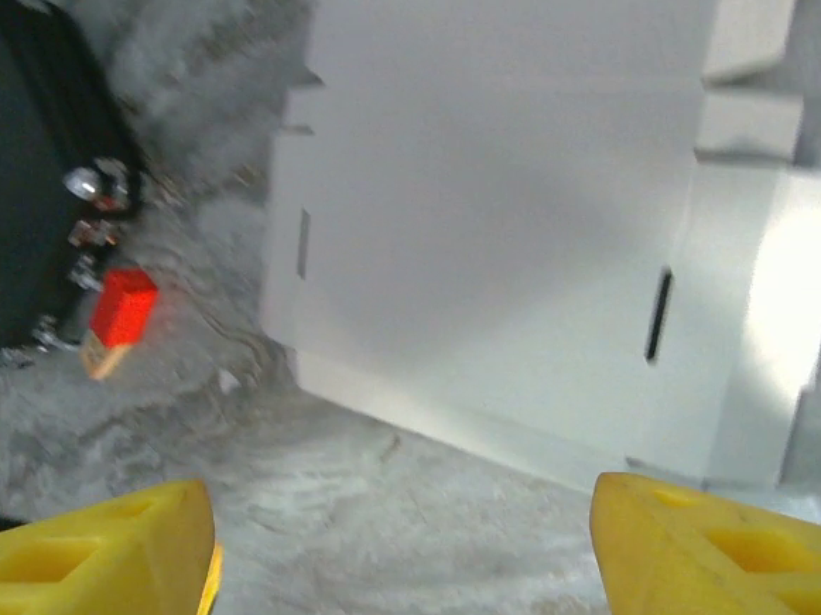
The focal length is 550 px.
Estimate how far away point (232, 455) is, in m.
0.422
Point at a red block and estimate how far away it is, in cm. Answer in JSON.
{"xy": [122, 308], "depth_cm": 43.3}
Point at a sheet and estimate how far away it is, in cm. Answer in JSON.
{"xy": [508, 224], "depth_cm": 25.8}
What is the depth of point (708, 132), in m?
0.220
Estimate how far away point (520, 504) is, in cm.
29.4
